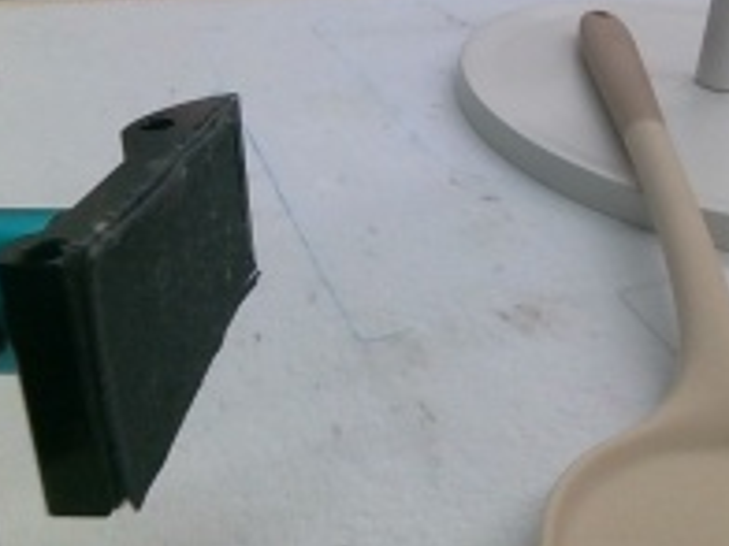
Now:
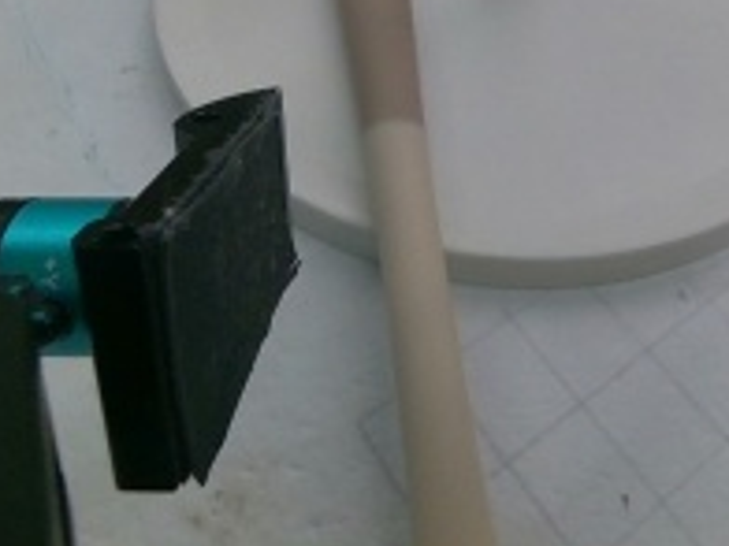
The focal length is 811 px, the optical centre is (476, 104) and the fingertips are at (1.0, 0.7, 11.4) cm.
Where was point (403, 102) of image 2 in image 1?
[652, 113]
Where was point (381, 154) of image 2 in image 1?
[639, 142]
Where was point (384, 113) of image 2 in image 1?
[639, 117]
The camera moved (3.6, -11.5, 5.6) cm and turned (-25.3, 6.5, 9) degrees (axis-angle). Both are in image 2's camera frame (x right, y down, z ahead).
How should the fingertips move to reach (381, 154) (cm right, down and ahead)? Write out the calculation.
Match in image 1: (639, 142)
Lens distortion: small
Without the rotation = (639, 142) rotated by (25.3, -6.5, -9) degrees = (528, -252)
Disparity in y = -252 − 154 = -406 px
Pixels from centre = -252 − 104 = -356 px
Depth = (focal length × move down − pixels from centre × move ahead) ÷ disparity = (811 × (-11.5) − (-356) × 5.6) ÷ (-406) = (-9326.5 − (-1993.6)) ÷ (-406) = -7332.9 ÷ (-406) = 18.1 cm
Right of the camera = (x − centre x) × depth ÷ focal length = (381 − 476) × 18.1 ÷ 811 = -2.1 cm
Down from the camera = (y − centre y) × depth ÷ focal length = (154 − 104) × 18.1 ÷ 811 = 1.1 cm
Offset = (right, down, depth) − fingertips = (-2.1, 1.1, 18.1) − (1.0, 0.7, 11.4) = (-3.1, 0.4, 6.7) cm
Between the fingers? no
